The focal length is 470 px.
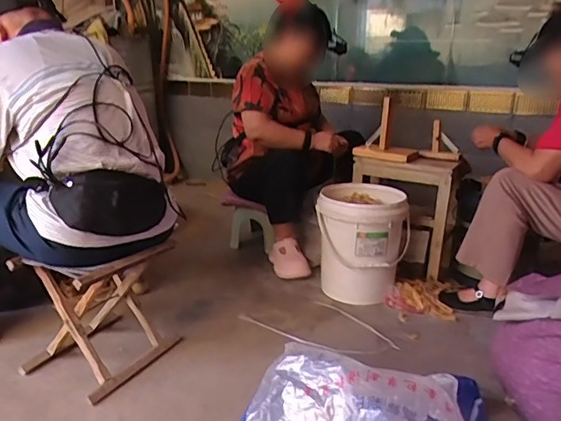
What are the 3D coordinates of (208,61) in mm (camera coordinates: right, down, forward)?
(-414, -863, 2712)

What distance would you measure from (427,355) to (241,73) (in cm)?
109.7

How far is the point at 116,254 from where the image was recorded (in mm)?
1085

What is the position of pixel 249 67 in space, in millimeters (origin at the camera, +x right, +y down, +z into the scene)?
(-104, -487, 1600)

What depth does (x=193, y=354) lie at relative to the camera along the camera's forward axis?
4.106ft

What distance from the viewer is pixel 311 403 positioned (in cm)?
98.1

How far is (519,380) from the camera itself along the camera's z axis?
101.8 centimetres

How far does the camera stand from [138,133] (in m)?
1.133

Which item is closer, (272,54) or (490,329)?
(490,329)

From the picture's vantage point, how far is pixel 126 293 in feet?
4.149

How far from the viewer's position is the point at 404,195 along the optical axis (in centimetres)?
157.8

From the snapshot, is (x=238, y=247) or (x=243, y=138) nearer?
(x=243, y=138)

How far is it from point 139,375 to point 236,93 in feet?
3.268

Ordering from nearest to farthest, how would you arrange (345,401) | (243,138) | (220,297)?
(345,401), (220,297), (243,138)

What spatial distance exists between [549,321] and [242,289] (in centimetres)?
93.8

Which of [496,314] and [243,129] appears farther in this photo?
[243,129]

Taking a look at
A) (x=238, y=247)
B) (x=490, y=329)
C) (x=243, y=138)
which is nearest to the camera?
(x=490, y=329)

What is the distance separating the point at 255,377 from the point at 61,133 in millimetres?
730

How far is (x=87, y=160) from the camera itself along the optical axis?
104.2 cm

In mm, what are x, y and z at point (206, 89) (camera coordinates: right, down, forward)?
(-424, -696, 2684)

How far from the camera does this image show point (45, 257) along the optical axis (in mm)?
1059

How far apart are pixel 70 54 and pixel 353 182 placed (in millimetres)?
983

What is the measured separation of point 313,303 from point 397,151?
59.5 cm
